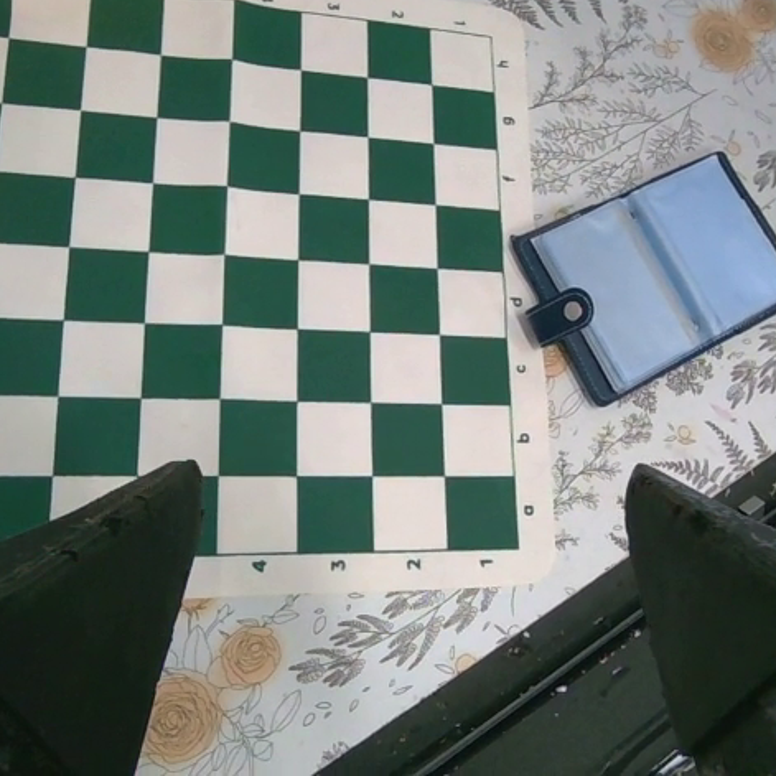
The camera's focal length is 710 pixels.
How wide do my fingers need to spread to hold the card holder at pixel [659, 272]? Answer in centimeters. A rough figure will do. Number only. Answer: 10
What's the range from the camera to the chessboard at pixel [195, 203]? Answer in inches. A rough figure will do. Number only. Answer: 14
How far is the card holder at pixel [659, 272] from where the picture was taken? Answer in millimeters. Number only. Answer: 397
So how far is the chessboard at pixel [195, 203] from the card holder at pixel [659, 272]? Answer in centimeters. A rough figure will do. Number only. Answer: 25
